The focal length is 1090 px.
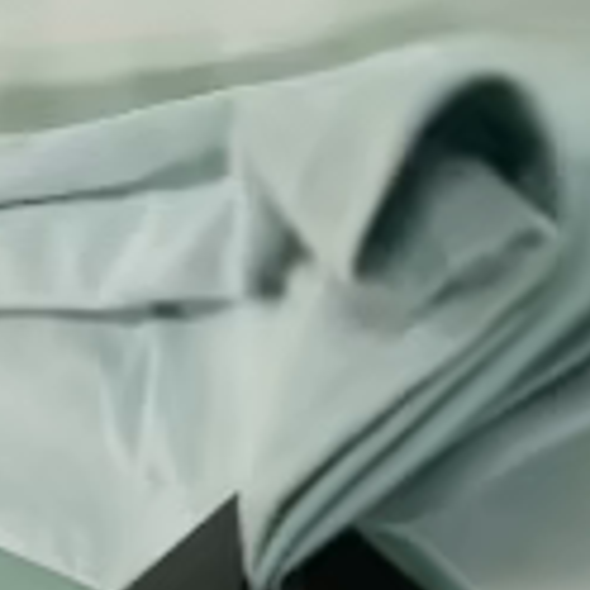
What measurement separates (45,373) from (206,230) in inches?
3.83

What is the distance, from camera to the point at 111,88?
332mm

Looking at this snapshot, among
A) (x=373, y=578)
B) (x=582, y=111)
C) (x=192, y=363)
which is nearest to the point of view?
(x=373, y=578)

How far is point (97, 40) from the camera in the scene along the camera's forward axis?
33.2 centimetres

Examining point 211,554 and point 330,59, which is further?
point 330,59

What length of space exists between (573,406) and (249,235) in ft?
0.312

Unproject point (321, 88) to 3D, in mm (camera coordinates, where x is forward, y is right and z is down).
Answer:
(269, 6, -51)

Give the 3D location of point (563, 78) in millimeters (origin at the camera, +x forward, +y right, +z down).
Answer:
(222, 54, -44)

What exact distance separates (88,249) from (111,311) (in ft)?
0.066

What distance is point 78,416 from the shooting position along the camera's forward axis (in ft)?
1.156

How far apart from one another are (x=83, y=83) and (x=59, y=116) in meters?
0.018

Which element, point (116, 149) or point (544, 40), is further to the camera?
point (116, 149)

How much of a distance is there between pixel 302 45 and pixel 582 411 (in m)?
0.114

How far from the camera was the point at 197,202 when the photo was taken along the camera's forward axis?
29.8 centimetres

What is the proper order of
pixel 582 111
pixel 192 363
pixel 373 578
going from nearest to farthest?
pixel 373 578 → pixel 582 111 → pixel 192 363

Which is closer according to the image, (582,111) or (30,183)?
(582,111)

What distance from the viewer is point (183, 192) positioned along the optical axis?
0.991 ft

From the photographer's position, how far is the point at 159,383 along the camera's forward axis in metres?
0.323

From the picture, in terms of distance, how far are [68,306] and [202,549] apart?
0.615 ft

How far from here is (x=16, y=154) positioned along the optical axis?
350 mm

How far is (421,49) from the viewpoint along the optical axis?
0.249 metres

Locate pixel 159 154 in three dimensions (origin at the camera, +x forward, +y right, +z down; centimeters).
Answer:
(30.5, -3.8, -3.9)

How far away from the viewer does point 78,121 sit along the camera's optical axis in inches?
13.59
